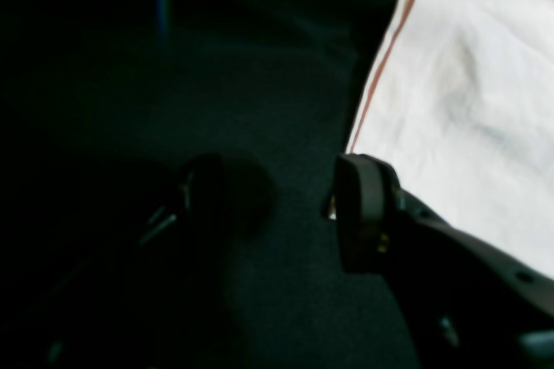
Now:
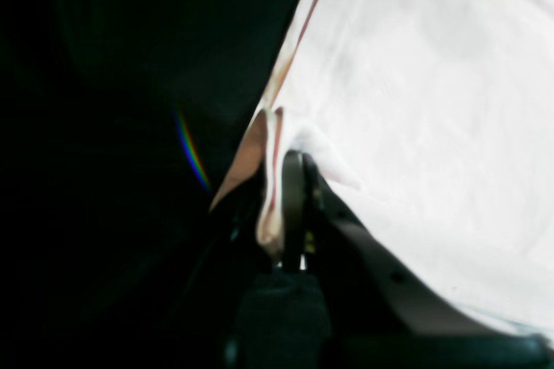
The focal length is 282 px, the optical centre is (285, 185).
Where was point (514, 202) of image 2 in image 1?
out of view
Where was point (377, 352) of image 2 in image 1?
on the gripper
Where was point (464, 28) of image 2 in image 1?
out of view
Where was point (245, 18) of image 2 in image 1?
out of view
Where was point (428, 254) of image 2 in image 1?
out of view
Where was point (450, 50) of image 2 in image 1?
out of view
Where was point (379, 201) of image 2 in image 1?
[502, 20]
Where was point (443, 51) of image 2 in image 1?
out of view
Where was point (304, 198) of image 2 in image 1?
on the gripper
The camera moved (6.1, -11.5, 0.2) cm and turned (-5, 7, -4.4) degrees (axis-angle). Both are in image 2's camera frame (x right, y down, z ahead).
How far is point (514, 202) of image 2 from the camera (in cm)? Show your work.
Same point in image 1: out of view, so can't triangulate
Depth by eye ≈ 20.8 cm
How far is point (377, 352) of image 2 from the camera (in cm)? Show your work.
Same point in image 1: it moves with the camera, so can't triangulate
Depth by eye ≈ 4.2 cm
